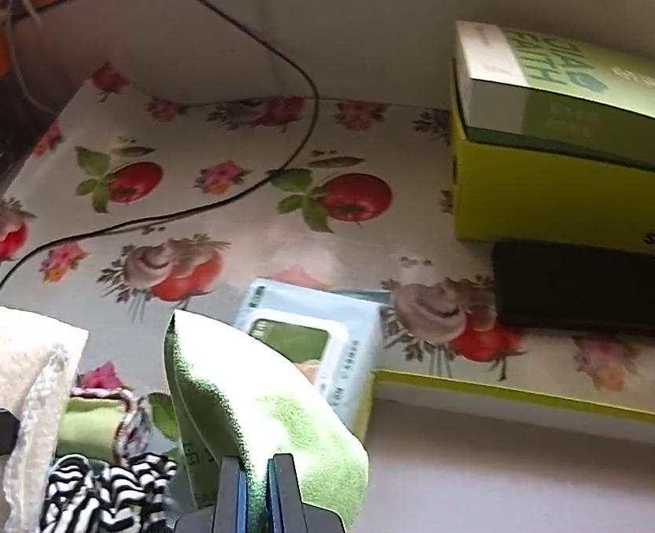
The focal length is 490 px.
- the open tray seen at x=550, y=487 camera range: 10 in
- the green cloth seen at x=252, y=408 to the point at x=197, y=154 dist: 18 in
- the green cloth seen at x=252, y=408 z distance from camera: 5 in
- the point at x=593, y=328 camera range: 13 in
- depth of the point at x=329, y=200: 18 in
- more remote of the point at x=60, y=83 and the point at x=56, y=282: The point at x=60, y=83
